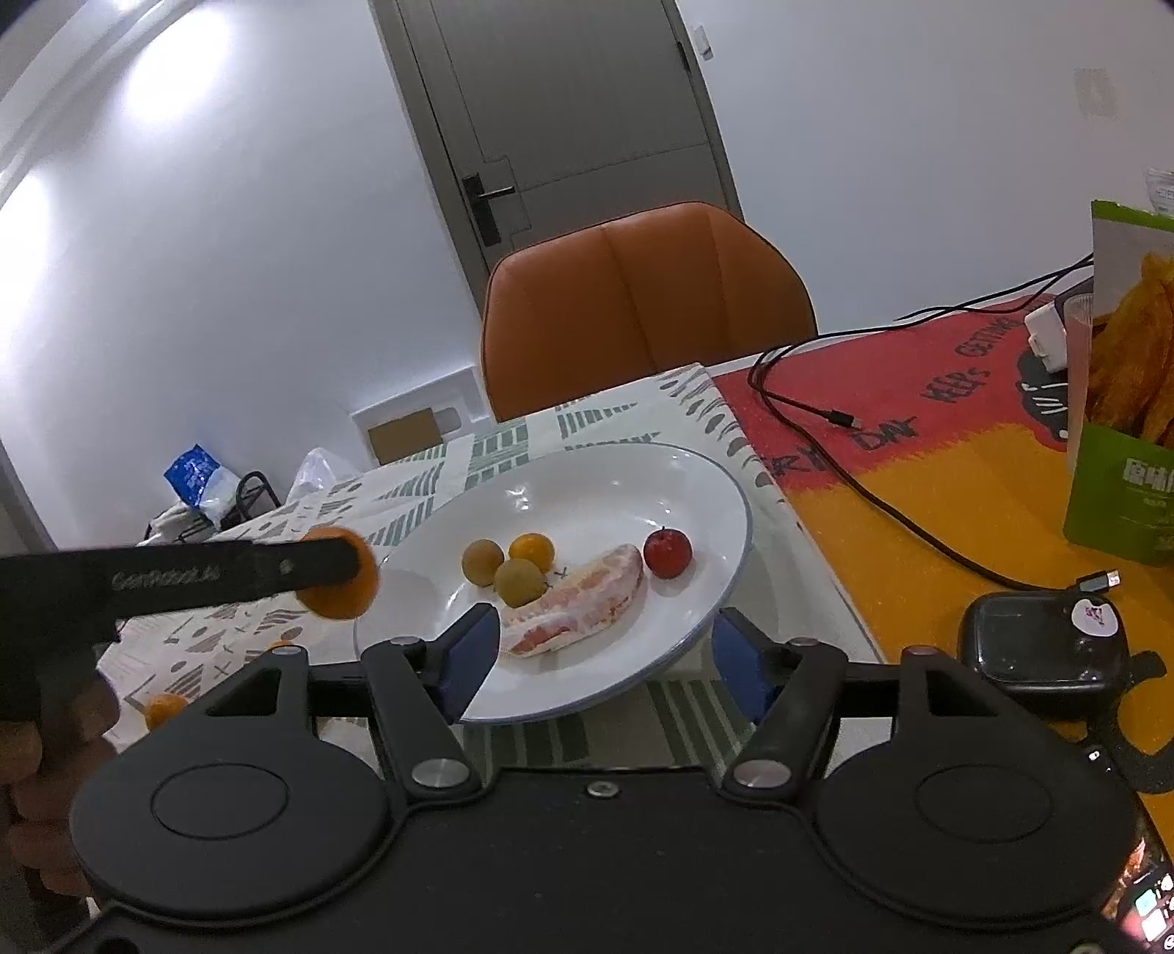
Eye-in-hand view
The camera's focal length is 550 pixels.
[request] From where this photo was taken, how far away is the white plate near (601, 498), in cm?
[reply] Looks like 32.6 cm.
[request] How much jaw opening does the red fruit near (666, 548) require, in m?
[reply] I'd put it at 0.023 m.
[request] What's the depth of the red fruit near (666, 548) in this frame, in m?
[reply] Around 0.257 m.
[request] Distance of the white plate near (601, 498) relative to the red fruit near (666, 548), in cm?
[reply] Close to 7.8 cm.
